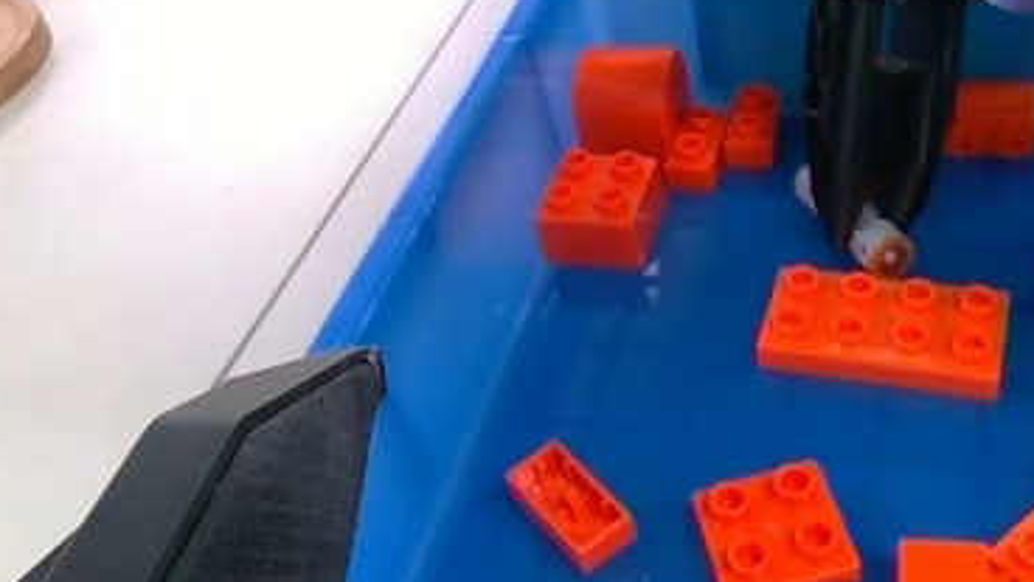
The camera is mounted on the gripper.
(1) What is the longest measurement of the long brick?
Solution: 6.0cm
